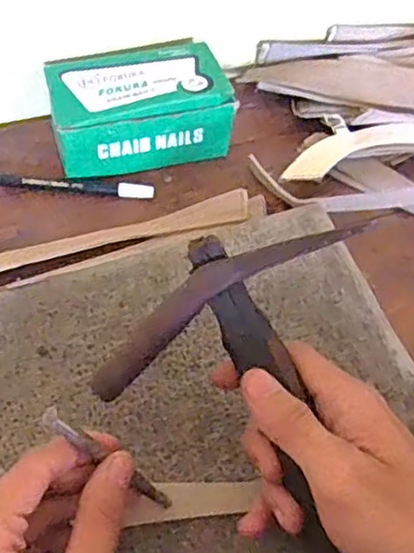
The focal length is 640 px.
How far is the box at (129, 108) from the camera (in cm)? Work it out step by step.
Edges: (51, 124), (235, 92)
Physical size ≈ 13.1 cm
Size in the image = sqrt((235 - 51)^2 + (124 - 92)^2) = 187 px
Depth = focal length * physical size / size in the image = 640 * 13.1 / 187 = 44.8 cm
